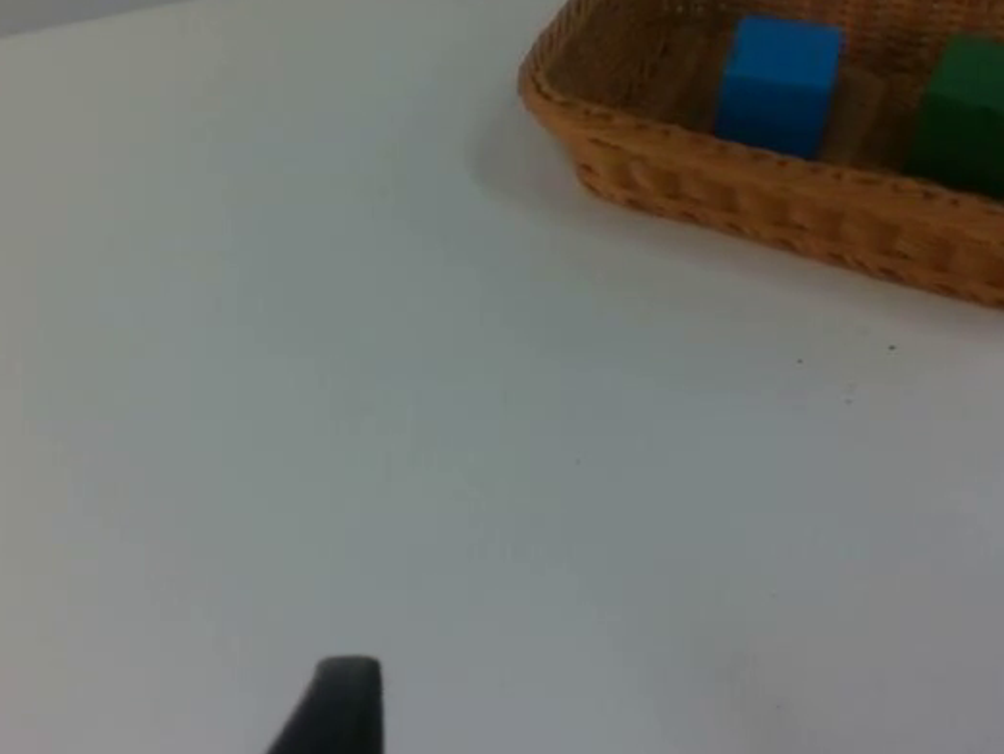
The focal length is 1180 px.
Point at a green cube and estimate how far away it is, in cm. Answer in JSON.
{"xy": [970, 124], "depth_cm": 53.2}
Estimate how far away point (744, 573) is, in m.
0.450
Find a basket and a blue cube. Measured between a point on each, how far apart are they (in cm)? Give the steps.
Basket: at (623, 72), depth ≈ 62.1 cm
Blue cube: at (781, 70), depth ≈ 54.4 cm
Gap across the image ≈ 6.2 cm
Depth gap = 62.1 − 54.4 = 7.7 cm
Distance = √(gap across the image² + depth gap²) = √(6.2² + 7.7²) = 9.9 cm
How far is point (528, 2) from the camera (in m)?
0.704
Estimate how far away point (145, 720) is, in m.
0.424
